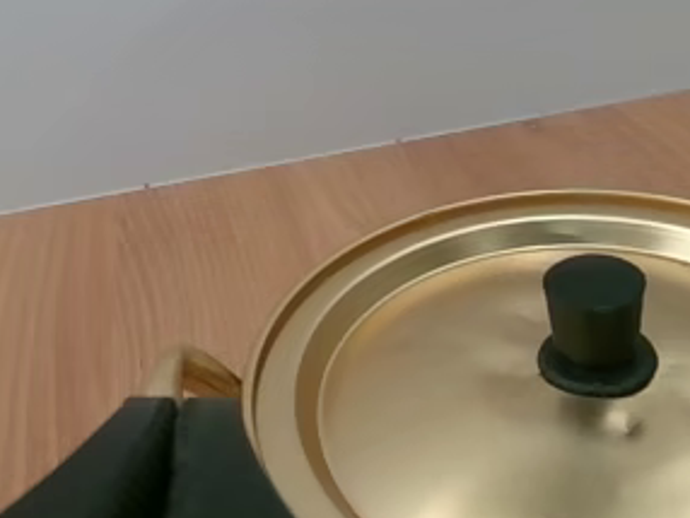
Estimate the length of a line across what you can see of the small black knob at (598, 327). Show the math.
Real size ~ 3.2 cm
Opposite edges: (598, 254), (598, 396)
Apparent size = 396 - 254 = 142 px
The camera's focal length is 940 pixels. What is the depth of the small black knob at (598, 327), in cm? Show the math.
Distance = focal length * real size / apparent size = 940 * 3.2 / 142 = 21.2 cm
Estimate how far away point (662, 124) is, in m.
0.481
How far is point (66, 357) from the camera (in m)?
0.373
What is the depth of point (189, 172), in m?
0.500
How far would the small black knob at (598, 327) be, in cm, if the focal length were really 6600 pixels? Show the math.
Distance = focal length * real size / apparent size = 6600 * 3.2 / 142 = 148.7 cm
